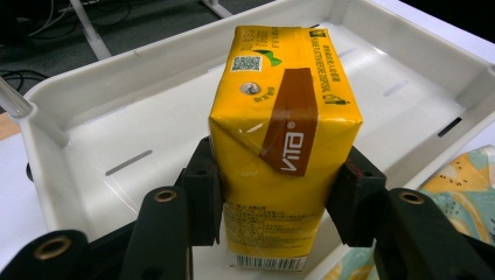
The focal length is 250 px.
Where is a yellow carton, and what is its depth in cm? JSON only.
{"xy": [286, 120], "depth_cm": 6.8}
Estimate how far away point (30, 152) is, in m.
0.146
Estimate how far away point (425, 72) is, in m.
0.241
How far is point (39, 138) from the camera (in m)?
0.160
